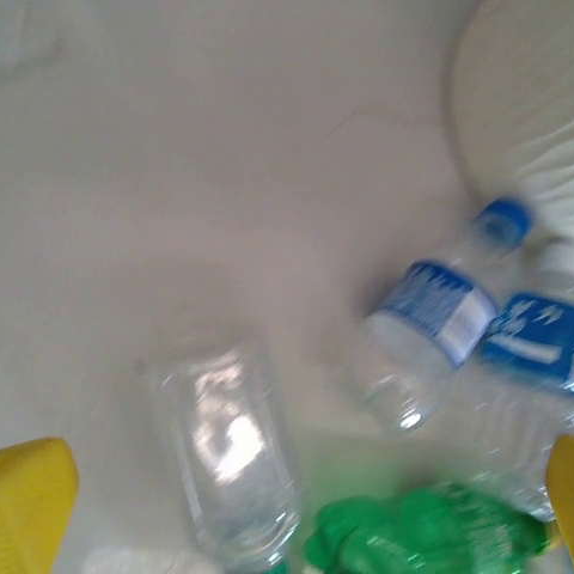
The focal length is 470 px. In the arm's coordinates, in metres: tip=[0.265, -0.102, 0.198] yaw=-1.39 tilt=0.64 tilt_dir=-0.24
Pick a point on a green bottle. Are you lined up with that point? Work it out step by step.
Green bottle: at (420, 531)
Going straight down, the gripper lands at: (217, 390)
Error right in the image: about 0.093 m
Error up in the image: about -0.067 m
Image right, in the arm's axes = (cos(yaw), sin(yaw)) = (cos(-1.39), sin(-1.39)) = (0.180, -0.984)
Image up, in the arm's axes = (-sin(yaw), cos(yaw)) = (0.984, 0.180)
Move = error right * image right + error up * image up = 0.093 * (0.180, -0.984) + (-0.067) * (0.984, 0.180) = (-0.049, -0.104) m
New position = tip + move = (0.265, -0.102) + (-0.049, -0.104) = (0.216, -0.206) m
Length of the move = sqrt((-0.049)^2 + (-0.104)^2) = 0.115 m
Lined up (within 0.02 m)? 0.115 >= 0.02, so no
